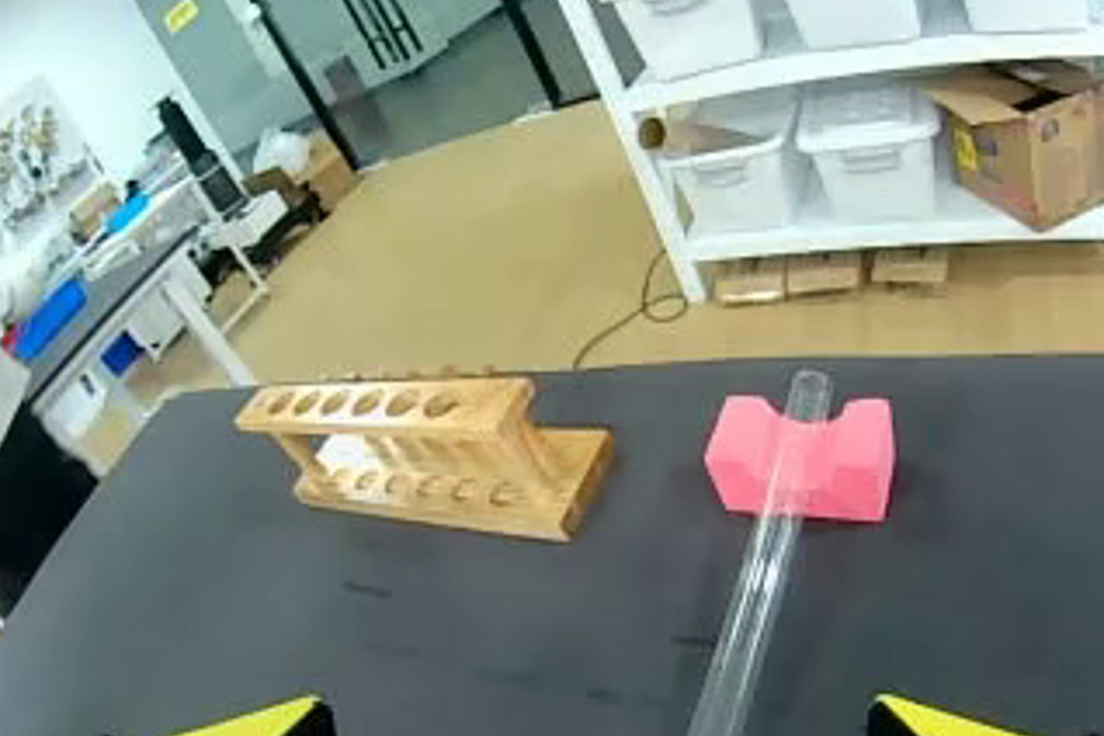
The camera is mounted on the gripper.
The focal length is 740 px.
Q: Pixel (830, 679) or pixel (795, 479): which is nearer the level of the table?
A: Pixel (830, 679).
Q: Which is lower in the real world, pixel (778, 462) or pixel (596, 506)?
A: Pixel (596, 506).
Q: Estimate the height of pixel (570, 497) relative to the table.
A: 1.6 cm.
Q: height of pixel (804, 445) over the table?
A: 3.4 cm.
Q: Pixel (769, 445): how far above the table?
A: 3.1 cm.
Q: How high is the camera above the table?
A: 27.6 cm.
